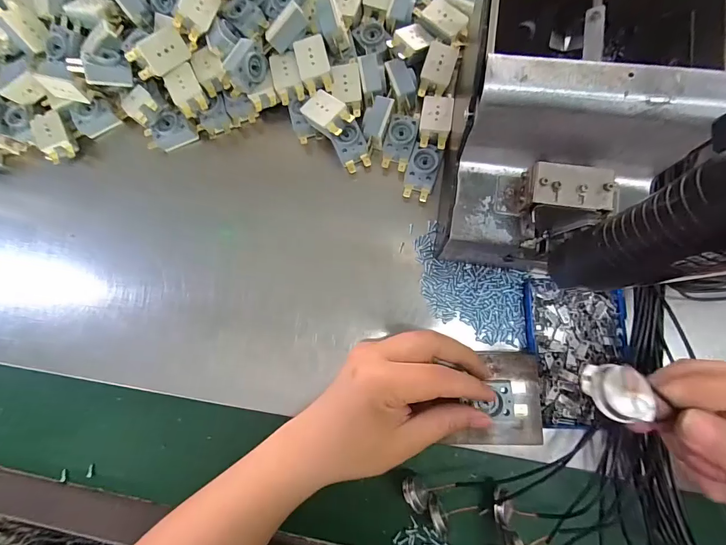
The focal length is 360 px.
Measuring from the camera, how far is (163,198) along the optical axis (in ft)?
1.18

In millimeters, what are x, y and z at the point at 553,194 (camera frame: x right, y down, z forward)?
(110, -45, 205)

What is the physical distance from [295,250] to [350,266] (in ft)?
0.24

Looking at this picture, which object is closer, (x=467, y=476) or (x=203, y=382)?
(x=467, y=476)

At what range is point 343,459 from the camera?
0.748 feet

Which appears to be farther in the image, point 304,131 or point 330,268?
point 330,268

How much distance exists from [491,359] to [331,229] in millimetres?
256

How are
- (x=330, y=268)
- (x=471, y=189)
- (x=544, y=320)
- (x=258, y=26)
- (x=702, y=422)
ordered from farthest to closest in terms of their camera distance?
(x=330, y=268) → (x=258, y=26) → (x=544, y=320) → (x=471, y=189) → (x=702, y=422)

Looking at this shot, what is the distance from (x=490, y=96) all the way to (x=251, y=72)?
230 mm

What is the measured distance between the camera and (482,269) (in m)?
0.30

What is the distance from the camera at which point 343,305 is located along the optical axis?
1.524ft

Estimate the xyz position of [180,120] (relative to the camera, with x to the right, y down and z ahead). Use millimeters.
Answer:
(-172, -143, 336)

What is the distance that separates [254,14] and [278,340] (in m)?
0.34

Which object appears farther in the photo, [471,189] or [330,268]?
[330,268]

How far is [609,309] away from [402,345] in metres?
0.17

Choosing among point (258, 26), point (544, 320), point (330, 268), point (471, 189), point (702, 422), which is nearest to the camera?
point (702, 422)

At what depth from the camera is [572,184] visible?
0.20 metres

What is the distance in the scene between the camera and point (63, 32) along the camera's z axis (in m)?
0.33

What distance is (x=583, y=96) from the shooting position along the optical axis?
172 millimetres

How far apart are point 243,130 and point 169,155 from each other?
78 millimetres

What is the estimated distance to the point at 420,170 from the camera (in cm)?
30.7

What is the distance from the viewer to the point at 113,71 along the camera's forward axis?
0.33 meters

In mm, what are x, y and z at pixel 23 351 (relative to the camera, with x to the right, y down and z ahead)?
(-330, 77, 346)
